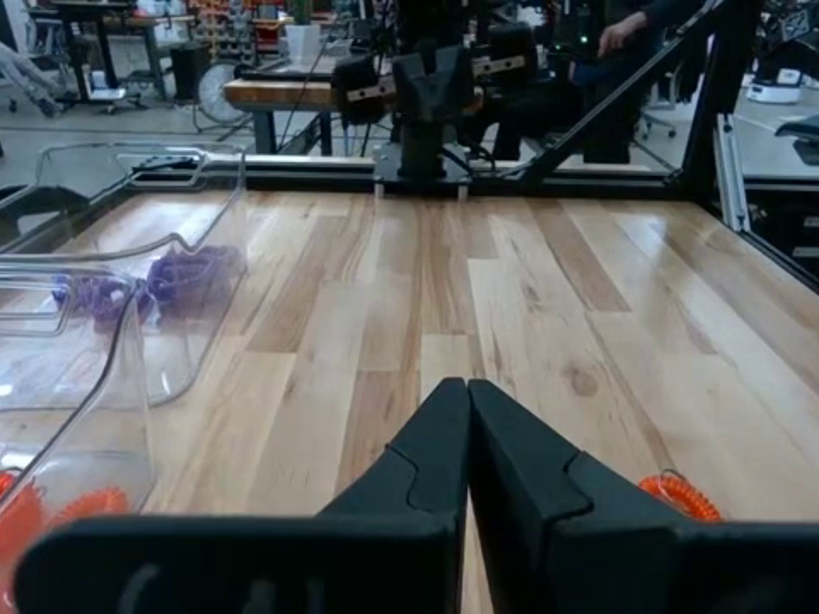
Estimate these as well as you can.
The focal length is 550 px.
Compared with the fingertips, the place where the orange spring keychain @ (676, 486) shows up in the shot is lower.
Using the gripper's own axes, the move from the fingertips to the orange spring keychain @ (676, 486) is 11.0 centimetres right, 11.2 centimetres down and 12.2 centimetres forward.
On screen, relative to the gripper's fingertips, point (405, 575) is lower.
